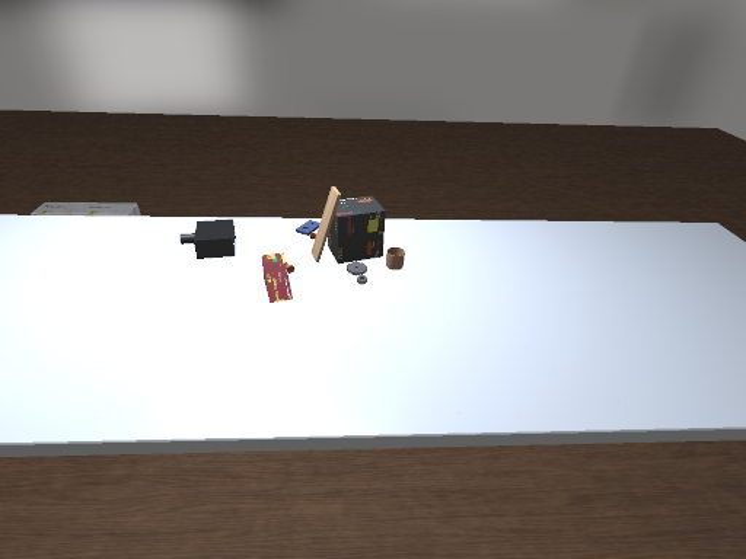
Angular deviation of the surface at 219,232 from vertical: 89 deg
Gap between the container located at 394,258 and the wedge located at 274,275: 0.216m
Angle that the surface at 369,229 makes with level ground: 90 deg
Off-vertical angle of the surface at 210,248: 1 deg
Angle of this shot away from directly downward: 56 deg
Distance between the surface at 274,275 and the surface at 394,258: 0.252m
